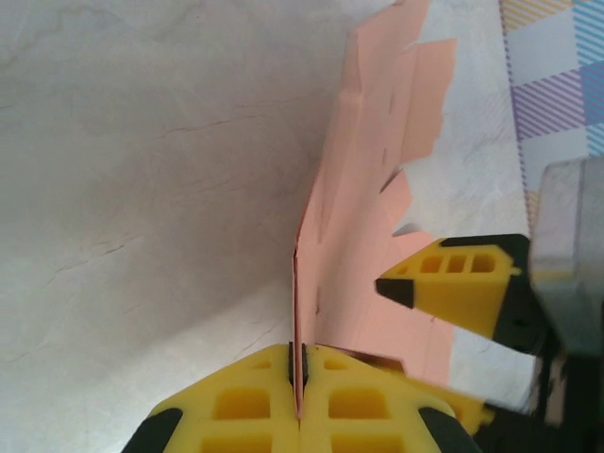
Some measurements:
Question: What depth would a depth sensor at the camera report for the surface at column 60, row 74?
A) 0.149 meters
B) 0.604 meters
C) 0.300 meters
Answer: A

Question: Checking: how far is the surface at column 217, row 226 from my camera right now?
A) 0.196 meters
B) 0.887 meters
C) 0.417 meters
Answer: A

Question: Is the gap between the camera and the surface at column 119, row 412 smaller than 0.3 meters?
A) No
B) Yes
Answer: B

Question: Can you tell if the surface at column 533, row 37 is more than 0.2 meters away from the camera?
A) No
B) Yes
Answer: B

Question: Could you work out the distance between the surface at column 602, row 234 and the surface at column 533, row 37?
A) 0.437 meters
B) 0.655 meters
Answer: B

Question: Say which is more distant from the camera: the surface at column 602, row 234 or the surface at column 450, row 60.
A) the surface at column 602, row 234
B) the surface at column 450, row 60
Answer: B

